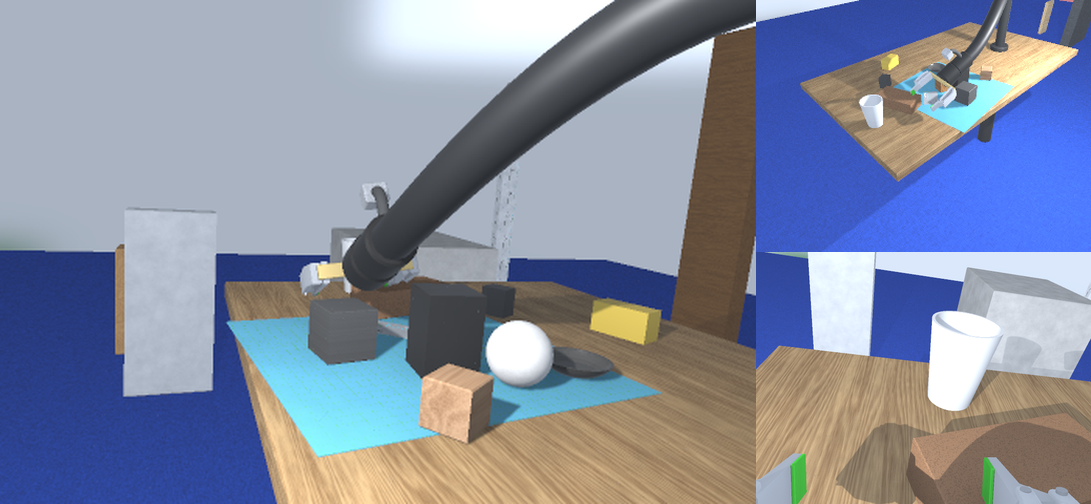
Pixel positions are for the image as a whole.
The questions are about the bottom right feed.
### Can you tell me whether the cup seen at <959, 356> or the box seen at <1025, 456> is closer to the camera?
the box

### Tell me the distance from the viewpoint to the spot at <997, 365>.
approximately 128.6 centimetres

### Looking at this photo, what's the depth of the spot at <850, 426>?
approximately 24.1 centimetres

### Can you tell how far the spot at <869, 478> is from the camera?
approximately 19.8 centimetres

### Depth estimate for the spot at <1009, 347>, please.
approximately 123.7 centimetres

